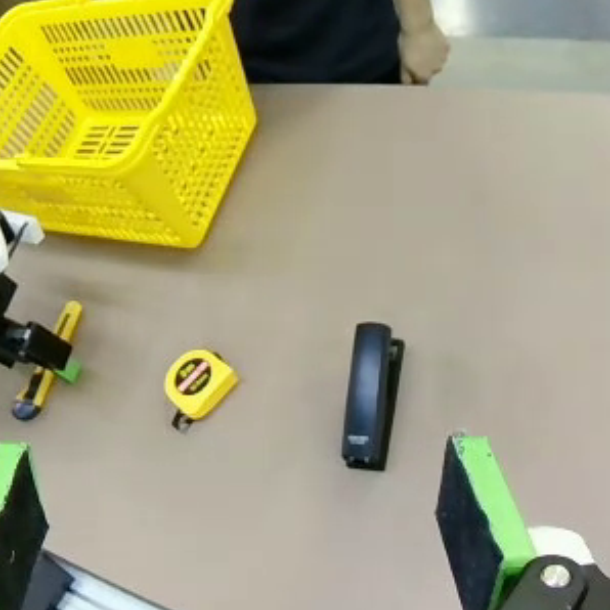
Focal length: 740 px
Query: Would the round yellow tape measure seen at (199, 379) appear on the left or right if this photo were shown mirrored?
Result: right
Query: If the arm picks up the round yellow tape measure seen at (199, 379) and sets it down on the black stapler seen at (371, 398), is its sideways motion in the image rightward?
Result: yes
